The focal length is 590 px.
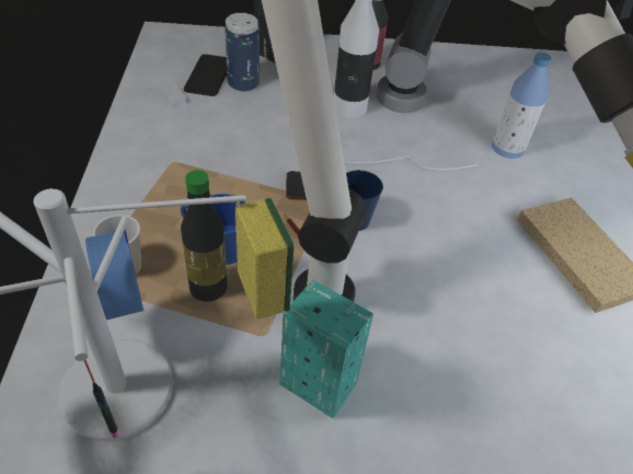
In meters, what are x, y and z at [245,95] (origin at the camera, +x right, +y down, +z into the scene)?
(-0.156, -0.311, 1.312)

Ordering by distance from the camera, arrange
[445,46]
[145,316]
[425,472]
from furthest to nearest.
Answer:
[445,46] > [145,316] > [425,472]

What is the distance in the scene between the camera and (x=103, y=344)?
71.4 cm

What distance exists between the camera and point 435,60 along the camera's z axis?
4.833ft

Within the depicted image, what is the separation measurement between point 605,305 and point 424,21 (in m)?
0.634

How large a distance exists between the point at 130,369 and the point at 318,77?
47.6cm

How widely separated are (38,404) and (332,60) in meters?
1.001

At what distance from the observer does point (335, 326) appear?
70.2 centimetres

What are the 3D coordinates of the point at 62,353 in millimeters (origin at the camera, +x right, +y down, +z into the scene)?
(-361, 165, 850)

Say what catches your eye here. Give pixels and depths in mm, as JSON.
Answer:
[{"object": "pen", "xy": [105, 411], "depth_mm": 598}, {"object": "sponge", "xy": [264, 257], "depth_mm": 539}, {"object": "bottle", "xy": [357, 50], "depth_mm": 1169}]

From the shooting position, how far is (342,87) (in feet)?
4.066

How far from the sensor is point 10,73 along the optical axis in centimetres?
246.5

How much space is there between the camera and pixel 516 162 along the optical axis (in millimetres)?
1220

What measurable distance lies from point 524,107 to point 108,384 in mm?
881

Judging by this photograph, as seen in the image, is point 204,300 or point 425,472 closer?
point 425,472

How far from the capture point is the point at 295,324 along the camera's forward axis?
2.333 ft

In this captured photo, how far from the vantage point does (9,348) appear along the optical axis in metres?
1.604
